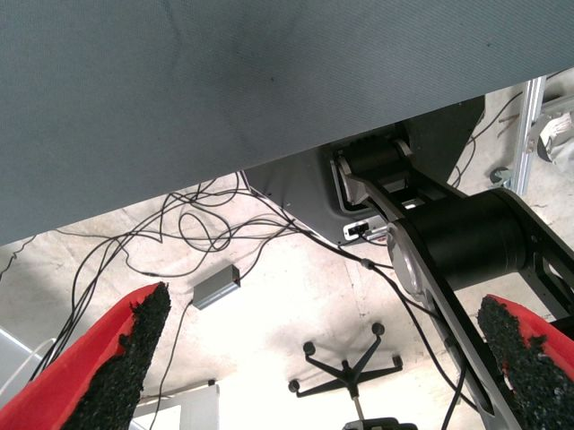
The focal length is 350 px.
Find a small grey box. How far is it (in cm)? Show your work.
Position in the image: (220, 284)
Endpoints: (192, 300), (239, 273)
Span in pixels = √((239 − 192)² + (300 − 273)²) = 54 px
Physical span ≈ 23.0 cm
Depth = focal length × physical span ÷ span in pixels = 350 × 23.0 ÷ 54 = 149.1 cm
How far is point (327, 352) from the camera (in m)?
1.967
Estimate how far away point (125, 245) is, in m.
1.296
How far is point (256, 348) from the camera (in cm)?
181.9
